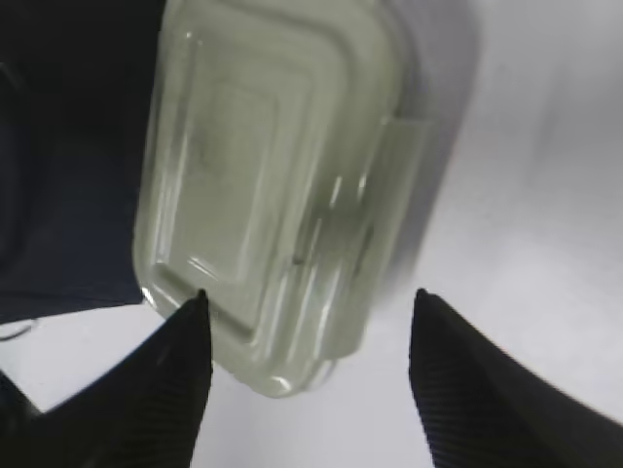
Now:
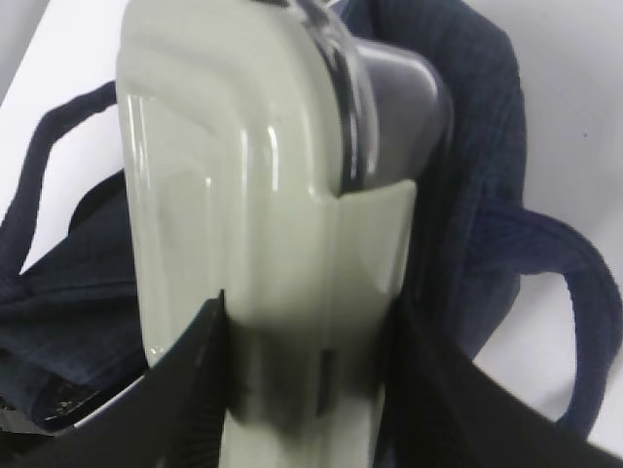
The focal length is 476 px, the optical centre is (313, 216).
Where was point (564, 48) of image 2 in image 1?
out of view
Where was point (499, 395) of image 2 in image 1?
on the gripper
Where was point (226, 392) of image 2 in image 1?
on the gripper
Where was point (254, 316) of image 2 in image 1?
moved
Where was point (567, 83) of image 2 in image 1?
out of view
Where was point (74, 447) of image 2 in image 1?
on the gripper
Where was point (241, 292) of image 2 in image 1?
moved
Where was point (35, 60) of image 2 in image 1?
out of view
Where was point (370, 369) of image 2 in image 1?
moved
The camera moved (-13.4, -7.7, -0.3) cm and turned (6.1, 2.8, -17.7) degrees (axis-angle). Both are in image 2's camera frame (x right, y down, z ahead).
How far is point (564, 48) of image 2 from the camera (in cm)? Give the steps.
Match in image 1: out of view, so can't triangulate
Depth ≈ 25.2 cm
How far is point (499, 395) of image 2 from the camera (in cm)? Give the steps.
Match in image 1: it moves with the camera, so can't triangulate
Depth ≈ 7.6 cm
